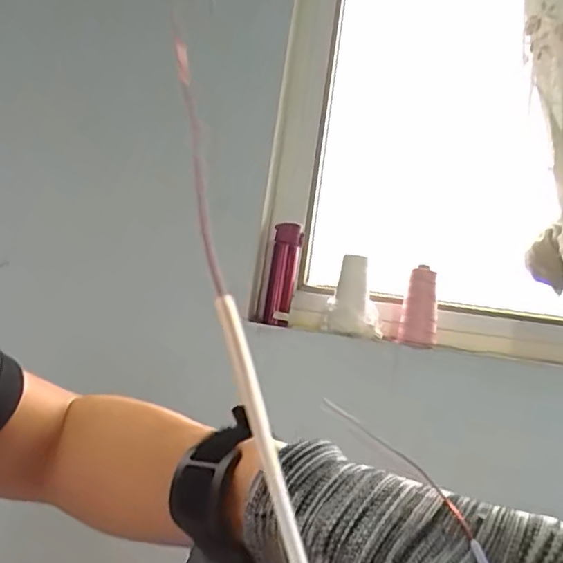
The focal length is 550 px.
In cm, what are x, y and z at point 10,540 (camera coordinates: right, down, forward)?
(-58.3, 55.6, 117.8)

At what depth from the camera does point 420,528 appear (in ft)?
0.554

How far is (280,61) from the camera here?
3.445ft

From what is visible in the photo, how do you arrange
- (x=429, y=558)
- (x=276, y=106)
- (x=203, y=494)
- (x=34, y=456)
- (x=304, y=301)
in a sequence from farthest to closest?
(x=304, y=301) → (x=276, y=106) → (x=34, y=456) → (x=203, y=494) → (x=429, y=558)

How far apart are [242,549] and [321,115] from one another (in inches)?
38.19

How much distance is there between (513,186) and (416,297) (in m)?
0.278

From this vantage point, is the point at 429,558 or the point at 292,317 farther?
the point at 292,317

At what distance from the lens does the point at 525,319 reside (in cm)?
119.2

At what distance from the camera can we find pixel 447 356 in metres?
1.118

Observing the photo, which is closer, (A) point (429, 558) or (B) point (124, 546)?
(A) point (429, 558)

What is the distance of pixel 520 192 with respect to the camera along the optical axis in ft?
3.454

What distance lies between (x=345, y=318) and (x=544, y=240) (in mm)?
419

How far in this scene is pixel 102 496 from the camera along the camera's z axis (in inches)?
11.90

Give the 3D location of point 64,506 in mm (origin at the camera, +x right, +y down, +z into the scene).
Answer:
(-128, 133, 325)

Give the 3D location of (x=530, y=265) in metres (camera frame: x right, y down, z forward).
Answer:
(0.500, -0.033, 1.101)

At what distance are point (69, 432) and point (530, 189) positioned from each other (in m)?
0.977

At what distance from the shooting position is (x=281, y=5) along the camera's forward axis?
1.040 metres

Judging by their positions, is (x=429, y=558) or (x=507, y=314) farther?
(x=507, y=314)

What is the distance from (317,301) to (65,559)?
0.773 metres

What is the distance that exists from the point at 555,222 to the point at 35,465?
3.394 ft

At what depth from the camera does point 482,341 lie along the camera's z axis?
3.904 feet

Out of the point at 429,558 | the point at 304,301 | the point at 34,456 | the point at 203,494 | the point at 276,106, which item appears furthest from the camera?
the point at 304,301

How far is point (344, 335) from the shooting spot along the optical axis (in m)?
1.122
